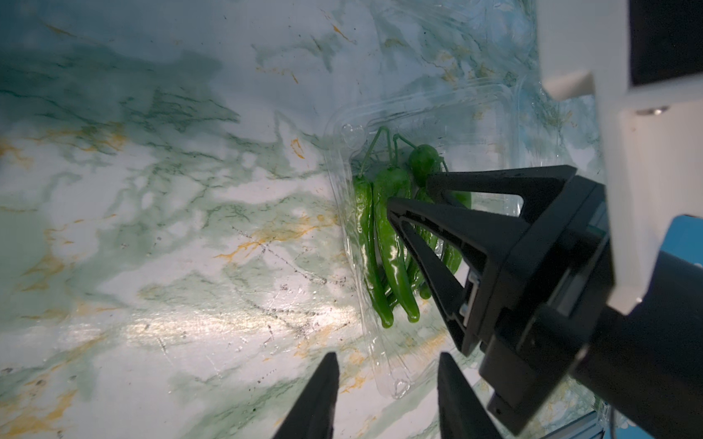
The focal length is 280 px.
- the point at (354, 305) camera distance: 220 millimetres.
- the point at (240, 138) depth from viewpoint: 165 millimetres.
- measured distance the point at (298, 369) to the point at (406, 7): 254 millimetres.
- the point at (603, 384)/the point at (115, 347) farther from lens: The point at (115, 347).
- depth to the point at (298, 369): 212 millimetres.
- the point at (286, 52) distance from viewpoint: 165 millimetres.
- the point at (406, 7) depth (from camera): 187 millimetres.
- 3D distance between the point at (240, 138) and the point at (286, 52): 54 millimetres.
